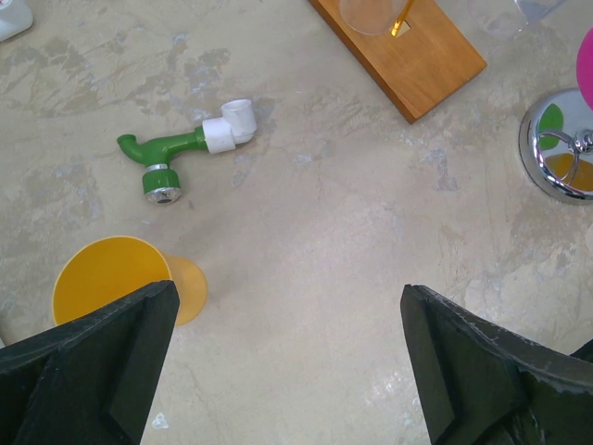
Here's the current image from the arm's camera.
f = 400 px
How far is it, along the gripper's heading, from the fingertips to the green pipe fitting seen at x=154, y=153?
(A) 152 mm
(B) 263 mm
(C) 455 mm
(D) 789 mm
(B) 263 mm
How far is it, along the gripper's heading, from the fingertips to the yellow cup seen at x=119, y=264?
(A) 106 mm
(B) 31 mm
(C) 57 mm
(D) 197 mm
(A) 106 mm
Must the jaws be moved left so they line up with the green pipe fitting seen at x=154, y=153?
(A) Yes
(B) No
(A) Yes
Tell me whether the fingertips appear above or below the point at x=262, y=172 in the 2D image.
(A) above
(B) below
(B) below
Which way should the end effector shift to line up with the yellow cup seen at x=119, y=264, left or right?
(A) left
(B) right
(A) left
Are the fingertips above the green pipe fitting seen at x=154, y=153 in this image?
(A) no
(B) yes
(A) no
